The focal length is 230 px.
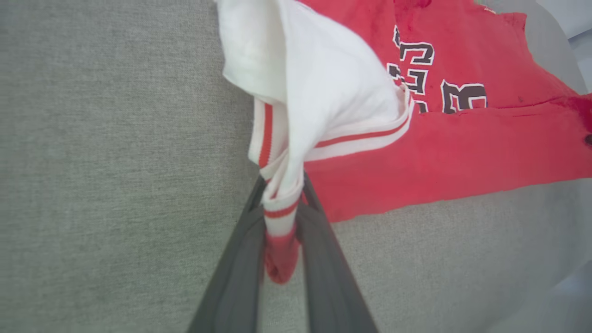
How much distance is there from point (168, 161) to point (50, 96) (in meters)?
0.078

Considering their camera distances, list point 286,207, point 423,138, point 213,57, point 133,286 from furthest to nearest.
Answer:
1. point 423,138
2. point 213,57
3. point 133,286
4. point 286,207

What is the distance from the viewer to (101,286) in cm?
12.0

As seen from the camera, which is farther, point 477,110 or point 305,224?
point 477,110

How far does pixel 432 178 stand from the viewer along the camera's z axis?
0.195 m

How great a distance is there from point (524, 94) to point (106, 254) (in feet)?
1.451

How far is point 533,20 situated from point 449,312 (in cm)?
49.5

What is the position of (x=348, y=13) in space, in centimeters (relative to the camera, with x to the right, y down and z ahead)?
(4.8, -12.7, 19.7)

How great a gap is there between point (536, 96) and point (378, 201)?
11.32 inches

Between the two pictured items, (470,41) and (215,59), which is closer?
(215,59)

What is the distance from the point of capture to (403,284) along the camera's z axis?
0.617 ft

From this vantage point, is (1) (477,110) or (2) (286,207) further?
(1) (477,110)

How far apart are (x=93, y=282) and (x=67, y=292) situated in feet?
0.044

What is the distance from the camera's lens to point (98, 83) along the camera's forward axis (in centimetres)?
13.7

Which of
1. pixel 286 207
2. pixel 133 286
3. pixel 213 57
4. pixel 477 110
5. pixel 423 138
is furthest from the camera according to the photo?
pixel 477 110

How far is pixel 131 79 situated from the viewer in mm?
143

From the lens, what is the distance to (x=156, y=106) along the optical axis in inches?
5.70

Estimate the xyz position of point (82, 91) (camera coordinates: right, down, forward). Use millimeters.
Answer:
(-129, -41, 133)

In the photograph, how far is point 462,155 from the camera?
212 mm

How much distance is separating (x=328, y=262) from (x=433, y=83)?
22.7 cm

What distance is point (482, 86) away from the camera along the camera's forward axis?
24.7 cm

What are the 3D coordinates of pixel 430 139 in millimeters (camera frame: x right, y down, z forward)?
(120, -17, 197)

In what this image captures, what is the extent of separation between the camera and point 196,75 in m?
0.157
